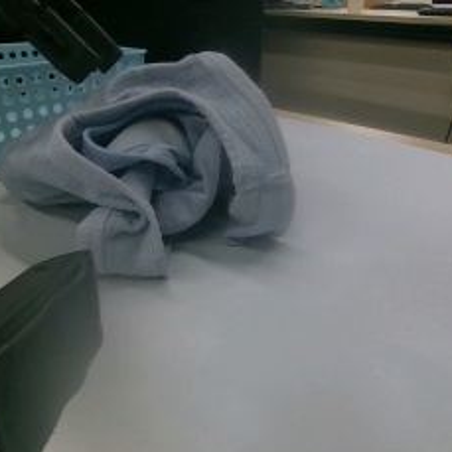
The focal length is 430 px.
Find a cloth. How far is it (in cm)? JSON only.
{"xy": [168, 143], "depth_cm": 25.7}
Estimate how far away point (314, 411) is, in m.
0.173
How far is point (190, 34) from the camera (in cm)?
116.2
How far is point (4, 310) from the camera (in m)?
0.066
